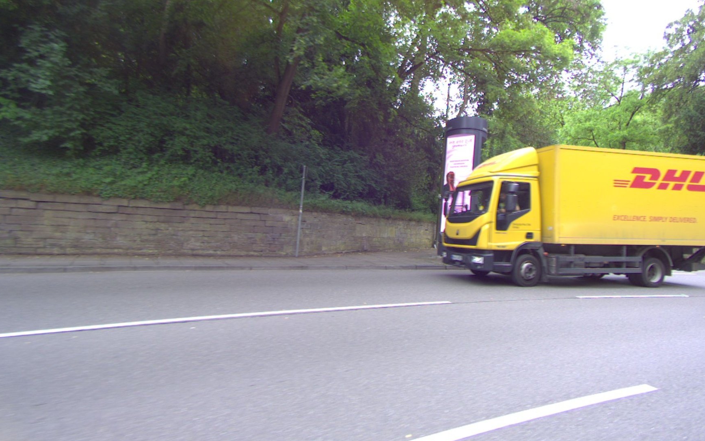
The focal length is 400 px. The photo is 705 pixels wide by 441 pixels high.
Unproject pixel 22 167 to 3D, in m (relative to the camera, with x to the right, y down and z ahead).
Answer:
(-8.58, -1.33, 10.36)

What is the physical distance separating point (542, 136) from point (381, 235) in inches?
685

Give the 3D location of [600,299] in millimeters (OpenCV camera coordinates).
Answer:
(4782, 1461, 7753)

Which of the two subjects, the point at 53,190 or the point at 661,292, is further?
the point at 53,190

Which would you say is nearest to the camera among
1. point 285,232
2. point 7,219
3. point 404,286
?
point 404,286

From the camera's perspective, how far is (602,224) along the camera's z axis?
9.63m

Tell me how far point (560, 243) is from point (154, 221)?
1118 cm

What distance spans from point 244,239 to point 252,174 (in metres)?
2.13

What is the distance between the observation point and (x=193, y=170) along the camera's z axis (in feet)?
41.6

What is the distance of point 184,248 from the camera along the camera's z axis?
11786 mm

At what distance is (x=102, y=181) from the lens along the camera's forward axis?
1106 cm

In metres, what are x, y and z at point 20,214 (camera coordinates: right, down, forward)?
(-8.34, -0.14, 10.01)

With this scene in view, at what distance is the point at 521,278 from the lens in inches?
393

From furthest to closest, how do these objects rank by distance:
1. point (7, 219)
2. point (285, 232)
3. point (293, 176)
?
point (293, 176)
point (285, 232)
point (7, 219)

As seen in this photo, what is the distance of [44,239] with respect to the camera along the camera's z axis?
10.2 meters

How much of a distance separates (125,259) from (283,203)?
5222 mm

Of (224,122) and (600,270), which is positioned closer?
(600,270)

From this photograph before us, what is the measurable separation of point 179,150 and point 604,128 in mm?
40705

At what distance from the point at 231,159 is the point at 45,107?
5205mm

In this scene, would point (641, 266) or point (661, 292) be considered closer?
point (661, 292)

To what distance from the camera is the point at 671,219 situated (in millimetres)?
10165

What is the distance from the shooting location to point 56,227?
34.1 ft

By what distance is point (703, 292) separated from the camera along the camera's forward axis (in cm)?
900
